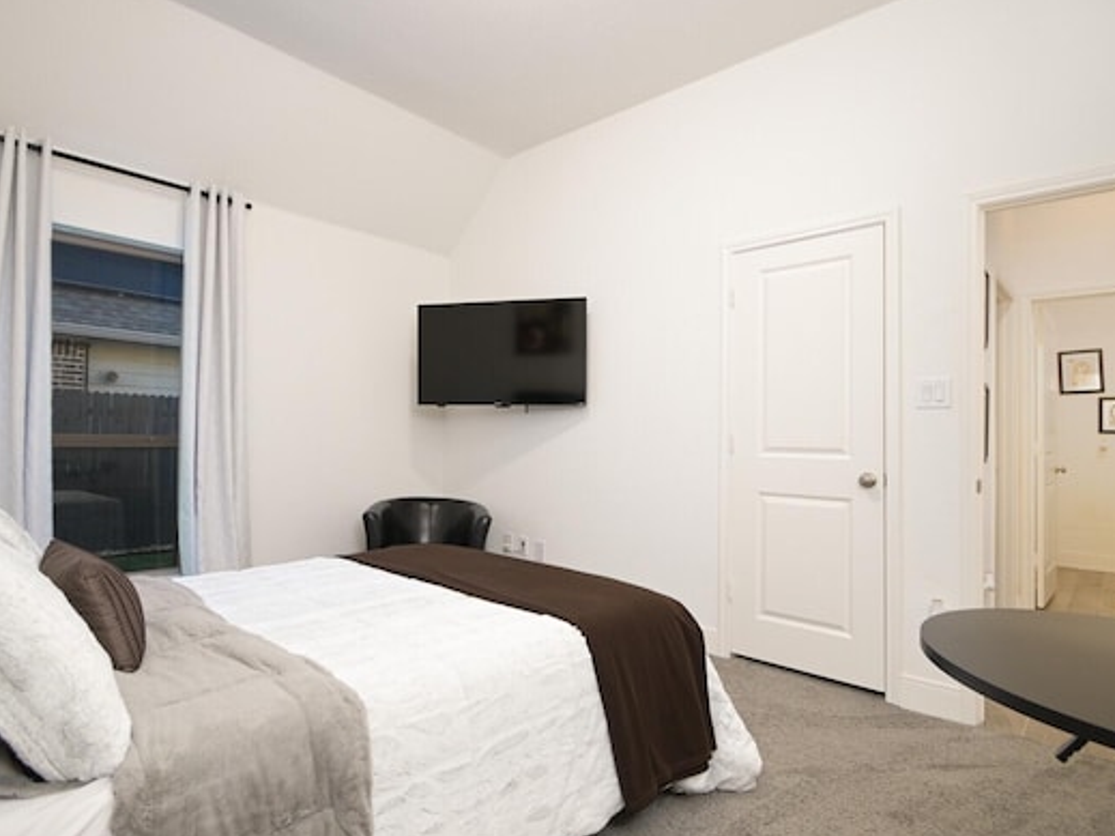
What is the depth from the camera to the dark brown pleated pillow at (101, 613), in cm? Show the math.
Opposite edges: (51, 540), (142, 663)
Physical size parallel to the image plane: about 32.5 cm
Size in the image = sqrt((142 - 51)^2 + (663 - 540)^2) = 153 px
Focal length: about 640 px
Distance = focal length * physical size / size in the image = 640 * 32.5 / 153 = 135.9 cm
